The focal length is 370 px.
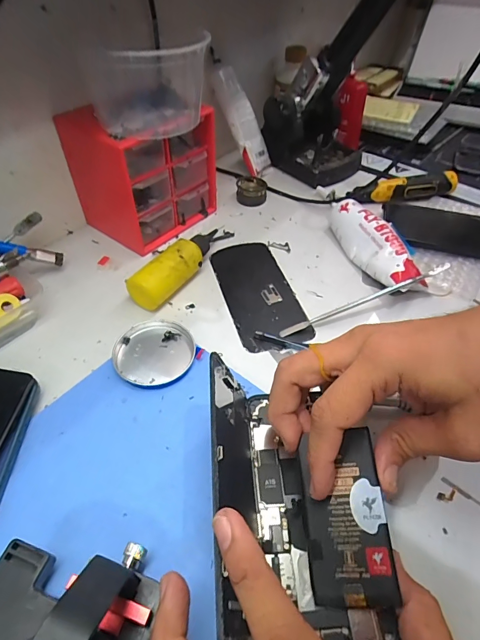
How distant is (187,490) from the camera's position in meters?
0.240

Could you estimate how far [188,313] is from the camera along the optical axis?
0.354 meters

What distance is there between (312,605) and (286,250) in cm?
31.9

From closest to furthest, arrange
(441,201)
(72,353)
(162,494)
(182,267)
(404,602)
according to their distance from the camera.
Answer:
(404,602) < (162,494) < (72,353) < (182,267) < (441,201)

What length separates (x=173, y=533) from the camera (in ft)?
0.738

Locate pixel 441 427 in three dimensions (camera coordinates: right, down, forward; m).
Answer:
(0.106, 0.057, 0.198)

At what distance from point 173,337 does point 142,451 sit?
0.323 feet

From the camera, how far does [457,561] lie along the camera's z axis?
224 millimetres

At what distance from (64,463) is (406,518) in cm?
22.7

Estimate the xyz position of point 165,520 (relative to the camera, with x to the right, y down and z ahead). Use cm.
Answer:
(-4.6, 12.3, 22.9)

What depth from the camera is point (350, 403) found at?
198mm

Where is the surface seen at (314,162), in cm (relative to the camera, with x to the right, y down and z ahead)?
(10.6, -22.6, 53.5)

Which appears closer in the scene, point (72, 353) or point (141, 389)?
point (141, 389)

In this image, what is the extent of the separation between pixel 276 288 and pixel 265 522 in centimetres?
21.7

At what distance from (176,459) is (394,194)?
1.366 feet

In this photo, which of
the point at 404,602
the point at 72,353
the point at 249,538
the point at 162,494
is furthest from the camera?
the point at 72,353

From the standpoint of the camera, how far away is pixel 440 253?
408 mm

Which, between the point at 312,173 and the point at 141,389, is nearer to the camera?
the point at 141,389

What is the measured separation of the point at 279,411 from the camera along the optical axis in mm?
229

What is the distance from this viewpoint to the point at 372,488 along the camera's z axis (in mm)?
212

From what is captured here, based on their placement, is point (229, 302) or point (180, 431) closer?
point (180, 431)

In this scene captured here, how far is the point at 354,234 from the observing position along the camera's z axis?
40.4 cm

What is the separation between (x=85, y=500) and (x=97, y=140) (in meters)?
0.301
